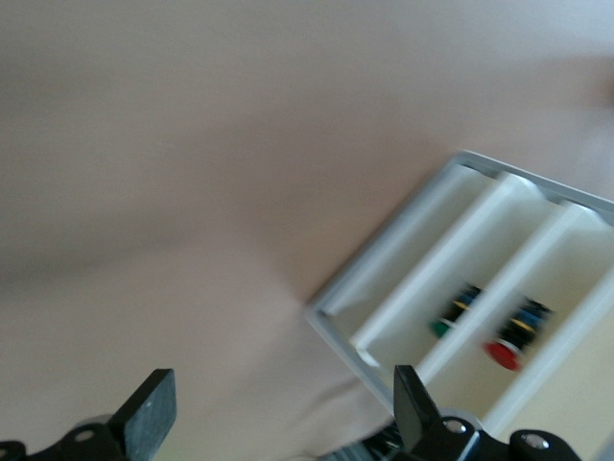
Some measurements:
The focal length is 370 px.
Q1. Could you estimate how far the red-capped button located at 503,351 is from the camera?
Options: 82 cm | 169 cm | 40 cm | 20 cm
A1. 40 cm

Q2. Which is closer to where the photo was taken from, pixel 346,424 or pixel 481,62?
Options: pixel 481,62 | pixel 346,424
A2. pixel 481,62

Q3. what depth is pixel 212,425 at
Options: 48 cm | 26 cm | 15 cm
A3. 48 cm

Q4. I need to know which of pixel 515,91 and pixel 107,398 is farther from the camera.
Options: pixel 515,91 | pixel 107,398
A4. pixel 515,91

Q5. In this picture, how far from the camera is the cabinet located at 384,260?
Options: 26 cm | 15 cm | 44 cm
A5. 44 cm

